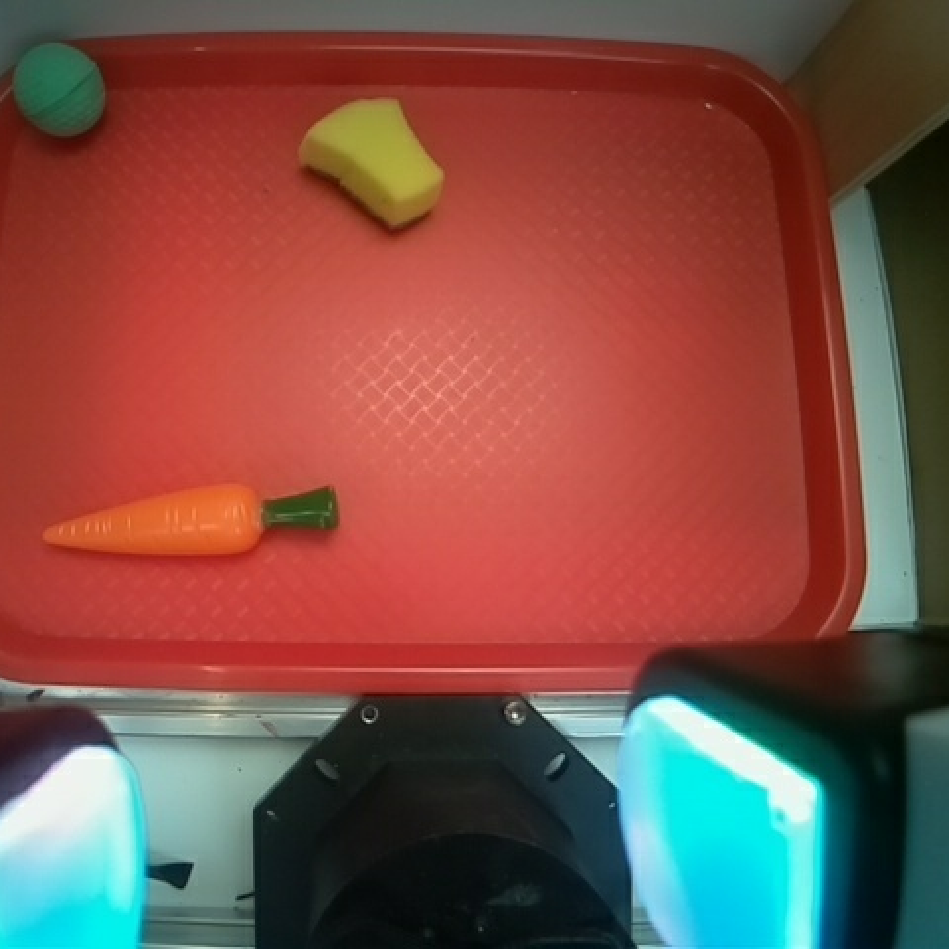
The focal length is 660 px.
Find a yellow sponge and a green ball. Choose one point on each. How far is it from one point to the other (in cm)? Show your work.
Yellow sponge: at (372, 163), depth ≈ 27.2 cm
Green ball: at (60, 91), depth ≈ 27.2 cm
Difference across the image ≈ 14.2 cm
Depth difference = 27.2 − 27.2 = 0.0 cm
Total distance = √(difference across the image² + depth difference²) = √(14.2² + 0.0²) = 14.2 cm
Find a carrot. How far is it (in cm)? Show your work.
Pixel: (165, 522)
Edges: (44, 534), (339, 511)
Size in pixels = √((339 − 44)² + (534 − 511)²) = 296 px
Real size ≈ 12.6 cm
Distance = focal length × real size / size in pixels = 660 × 12.6 / 296 = 28.1 cm
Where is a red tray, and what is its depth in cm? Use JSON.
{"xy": [580, 396], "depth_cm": 28.5}
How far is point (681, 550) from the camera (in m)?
0.28
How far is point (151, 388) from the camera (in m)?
0.28
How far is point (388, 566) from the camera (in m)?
0.28
